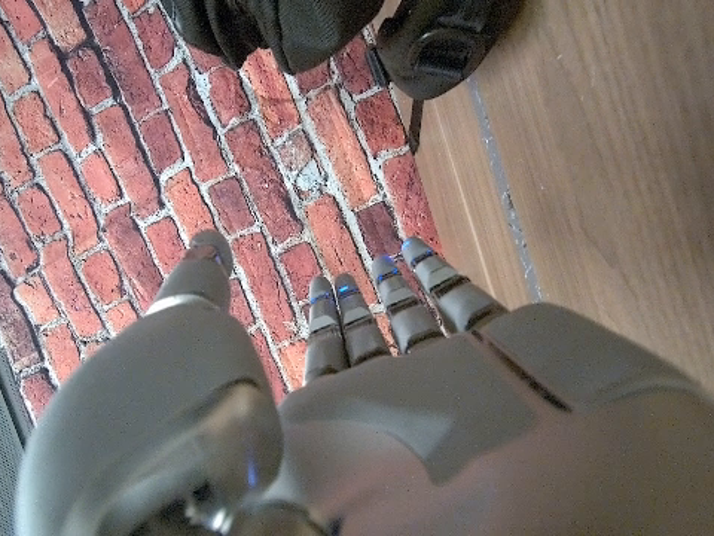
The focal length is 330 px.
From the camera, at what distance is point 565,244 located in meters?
0.213

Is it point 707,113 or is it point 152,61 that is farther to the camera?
point 152,61

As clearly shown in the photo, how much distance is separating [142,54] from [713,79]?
0.687 meters

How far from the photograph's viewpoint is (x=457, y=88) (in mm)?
291

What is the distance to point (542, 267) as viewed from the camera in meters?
0.250

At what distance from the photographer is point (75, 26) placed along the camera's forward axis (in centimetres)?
52.7

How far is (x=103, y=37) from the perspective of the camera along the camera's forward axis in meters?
0.529

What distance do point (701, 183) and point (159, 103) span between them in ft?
2.144

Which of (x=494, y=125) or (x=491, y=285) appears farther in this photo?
(x=491, y=285)

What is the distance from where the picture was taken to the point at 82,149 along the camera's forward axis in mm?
547

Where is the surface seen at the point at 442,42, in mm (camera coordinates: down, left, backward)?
(-104, -42, -175)

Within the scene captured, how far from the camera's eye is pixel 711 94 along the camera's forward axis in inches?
4.42

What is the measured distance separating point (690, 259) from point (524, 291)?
160 millimetres

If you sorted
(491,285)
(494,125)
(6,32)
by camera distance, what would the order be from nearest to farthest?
(494,125) → (491,285) → (6,32)

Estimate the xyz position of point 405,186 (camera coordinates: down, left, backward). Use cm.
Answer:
(-11.7, -7.3, -53.5)

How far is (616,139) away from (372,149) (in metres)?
0.406

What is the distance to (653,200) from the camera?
0.144 metres

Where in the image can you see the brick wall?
[82,194]
